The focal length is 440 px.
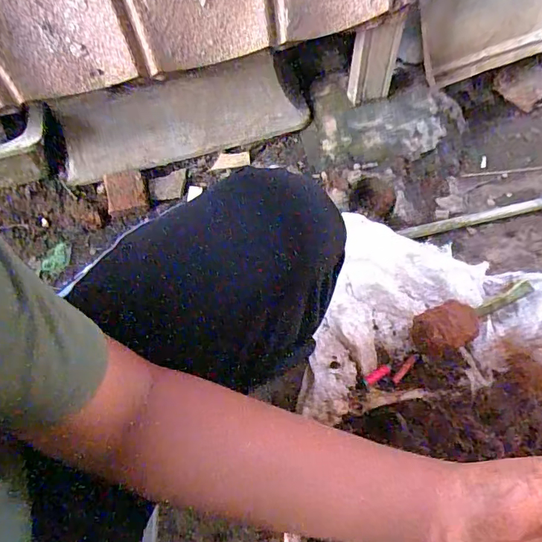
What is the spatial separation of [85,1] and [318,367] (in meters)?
0.624

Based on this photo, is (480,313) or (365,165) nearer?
(480,313)

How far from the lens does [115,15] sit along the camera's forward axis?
577mm

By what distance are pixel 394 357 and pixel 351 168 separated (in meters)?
0.368

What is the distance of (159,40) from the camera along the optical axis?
591 millimetres

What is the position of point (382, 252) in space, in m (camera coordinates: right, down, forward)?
(0.201, -0.033, 0.804)

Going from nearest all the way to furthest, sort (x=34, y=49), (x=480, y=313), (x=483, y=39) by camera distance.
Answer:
1. (x=34, y=49)
2. (x=480, y=313)
3. (x=483, y=39)

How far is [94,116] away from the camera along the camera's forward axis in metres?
0.807

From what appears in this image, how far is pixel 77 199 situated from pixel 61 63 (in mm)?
305

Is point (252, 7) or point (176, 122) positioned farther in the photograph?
point (176, 122)

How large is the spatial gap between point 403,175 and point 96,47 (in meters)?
0.563

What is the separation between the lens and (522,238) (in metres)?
0.855

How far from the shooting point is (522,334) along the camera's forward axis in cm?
74.5

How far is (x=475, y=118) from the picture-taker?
0.948 meters

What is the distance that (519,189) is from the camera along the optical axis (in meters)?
0.896

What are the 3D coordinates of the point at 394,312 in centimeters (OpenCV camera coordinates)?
(22.3, 7.4, 80.1)

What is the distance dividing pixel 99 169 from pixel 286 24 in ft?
1.567

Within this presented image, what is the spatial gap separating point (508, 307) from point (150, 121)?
28.85 inches

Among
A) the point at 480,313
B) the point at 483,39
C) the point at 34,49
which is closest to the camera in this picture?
the point at 34,49

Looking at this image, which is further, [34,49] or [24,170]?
[24,170]

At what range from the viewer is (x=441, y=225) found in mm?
853

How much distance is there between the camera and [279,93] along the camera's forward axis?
2.910 feet

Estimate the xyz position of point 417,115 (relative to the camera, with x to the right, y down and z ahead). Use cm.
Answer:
(28.7, -30.6, 87.1)
